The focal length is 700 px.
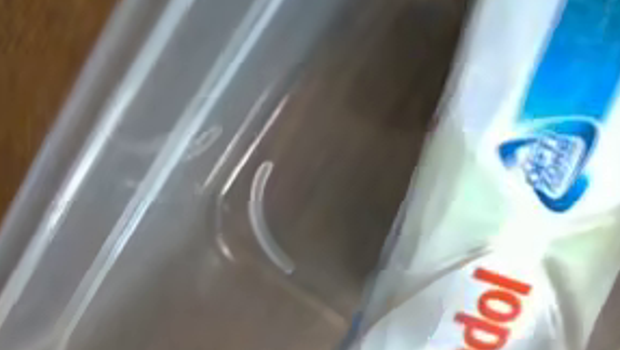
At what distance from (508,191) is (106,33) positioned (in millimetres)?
110

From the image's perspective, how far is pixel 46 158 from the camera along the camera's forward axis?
0.664ft

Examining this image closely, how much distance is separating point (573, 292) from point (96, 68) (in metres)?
0.13

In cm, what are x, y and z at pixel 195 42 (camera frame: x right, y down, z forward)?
(-2.7, -3.2, 17.5)

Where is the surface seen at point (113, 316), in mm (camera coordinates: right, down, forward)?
(-58, 42, 218)

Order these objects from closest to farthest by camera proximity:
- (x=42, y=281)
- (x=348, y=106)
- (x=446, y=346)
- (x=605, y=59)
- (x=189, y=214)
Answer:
(x=605, y=59) < (x=446, y=346) < (x=348, y=106) < (x=189, y=214) < (x=42, y=281)

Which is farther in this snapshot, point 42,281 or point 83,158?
point 42,281

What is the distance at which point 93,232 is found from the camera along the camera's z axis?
0.21 m

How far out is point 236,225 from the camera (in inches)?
7.65

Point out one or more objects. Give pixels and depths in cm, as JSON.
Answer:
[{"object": "container", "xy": [126, 165], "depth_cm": 19.6}, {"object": "white-and-blue packet", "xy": [536, 253], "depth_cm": 13.0}]

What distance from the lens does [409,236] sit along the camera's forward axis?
0.14m

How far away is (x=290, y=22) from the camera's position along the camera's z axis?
168 millimetres

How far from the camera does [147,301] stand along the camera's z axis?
21.3 cm

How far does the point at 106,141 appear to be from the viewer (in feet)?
0.64

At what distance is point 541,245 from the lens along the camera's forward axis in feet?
0.42

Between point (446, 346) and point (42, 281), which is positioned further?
point (42, 281)

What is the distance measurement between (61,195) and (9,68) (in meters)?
0.04

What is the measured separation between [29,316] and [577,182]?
174 millimetres
